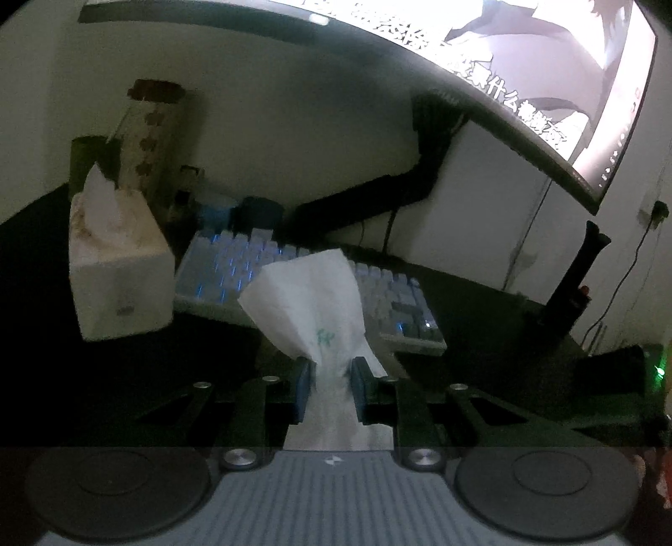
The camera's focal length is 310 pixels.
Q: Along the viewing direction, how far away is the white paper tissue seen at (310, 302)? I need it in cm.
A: 15.9 centimeters
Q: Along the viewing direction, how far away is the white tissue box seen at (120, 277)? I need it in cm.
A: 18.8 centimeters
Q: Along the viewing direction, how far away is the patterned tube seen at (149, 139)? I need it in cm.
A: 33.8 centimeters
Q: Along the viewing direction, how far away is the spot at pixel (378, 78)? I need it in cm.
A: 39.9 centimeters
